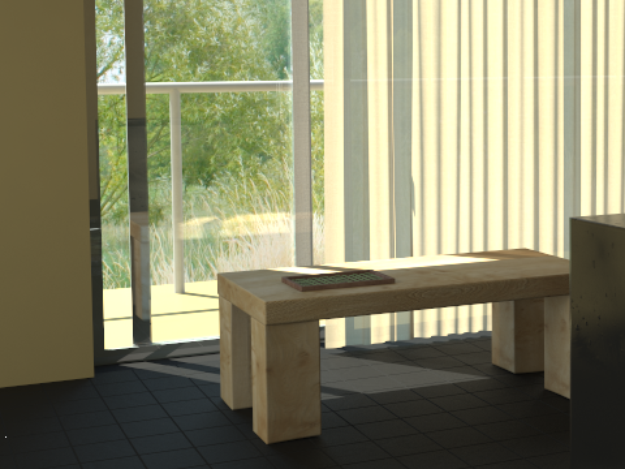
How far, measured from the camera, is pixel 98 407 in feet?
12.1

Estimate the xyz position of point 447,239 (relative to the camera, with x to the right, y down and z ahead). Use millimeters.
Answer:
(513, 17, 4380)

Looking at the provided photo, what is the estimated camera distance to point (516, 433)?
3.30 meters

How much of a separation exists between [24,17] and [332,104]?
111cm

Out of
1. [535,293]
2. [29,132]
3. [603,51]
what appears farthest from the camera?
[603,51]

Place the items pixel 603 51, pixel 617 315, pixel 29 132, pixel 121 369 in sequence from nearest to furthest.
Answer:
1. pixel 617 315
2. pixel 29 132
3. pixel 121 369
4. pixel 603 51

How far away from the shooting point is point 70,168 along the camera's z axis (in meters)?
3.93

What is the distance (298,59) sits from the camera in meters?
4.32

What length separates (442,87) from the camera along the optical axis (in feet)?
14.1

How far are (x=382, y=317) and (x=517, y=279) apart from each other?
37.4 inches

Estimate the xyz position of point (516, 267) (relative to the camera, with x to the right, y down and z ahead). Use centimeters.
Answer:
(65, 11, 366)

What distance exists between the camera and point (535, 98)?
444cm

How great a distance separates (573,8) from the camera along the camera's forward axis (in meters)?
4.46

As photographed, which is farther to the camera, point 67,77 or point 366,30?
point 366,30

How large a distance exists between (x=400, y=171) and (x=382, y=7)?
0.61 m

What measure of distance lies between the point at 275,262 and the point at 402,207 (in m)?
0.52

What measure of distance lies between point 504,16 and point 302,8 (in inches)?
30.6

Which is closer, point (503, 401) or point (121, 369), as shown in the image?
point (503, 401)

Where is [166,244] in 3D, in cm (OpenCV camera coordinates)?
(-53, 3, 425)

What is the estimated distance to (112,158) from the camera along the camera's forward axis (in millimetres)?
4146

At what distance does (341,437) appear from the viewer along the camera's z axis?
332cm

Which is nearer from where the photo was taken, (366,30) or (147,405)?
(147,405)

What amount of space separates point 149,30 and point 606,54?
5.92ft
